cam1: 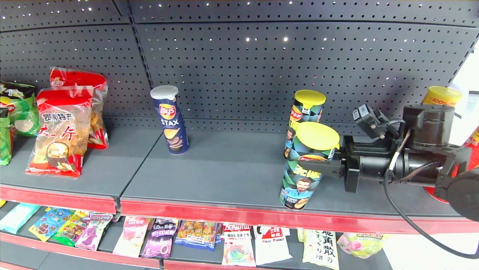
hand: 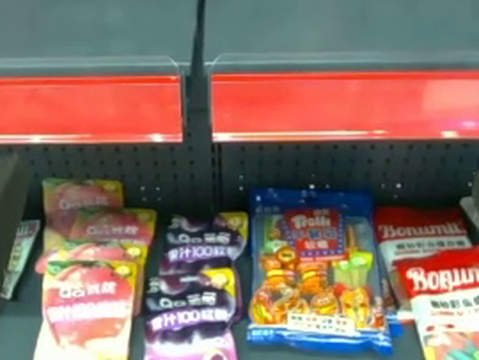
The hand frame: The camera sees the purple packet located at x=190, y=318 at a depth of 67 centimeters.
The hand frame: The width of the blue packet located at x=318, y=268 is 15 centimeters.
